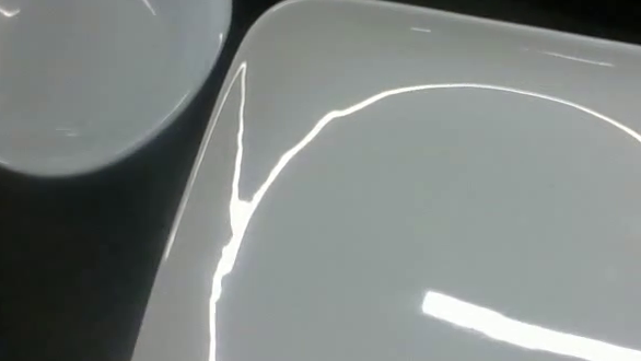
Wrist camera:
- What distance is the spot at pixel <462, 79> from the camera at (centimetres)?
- Around 40.5 cm.
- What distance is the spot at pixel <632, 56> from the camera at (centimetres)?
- Around 39.6 cm.
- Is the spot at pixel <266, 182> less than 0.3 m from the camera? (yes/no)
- No.
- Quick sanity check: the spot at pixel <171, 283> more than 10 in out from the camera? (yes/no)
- Yes.
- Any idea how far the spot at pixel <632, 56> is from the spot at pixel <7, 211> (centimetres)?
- Around 26.0 cm.
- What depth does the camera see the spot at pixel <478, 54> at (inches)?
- Around 16.0 in.
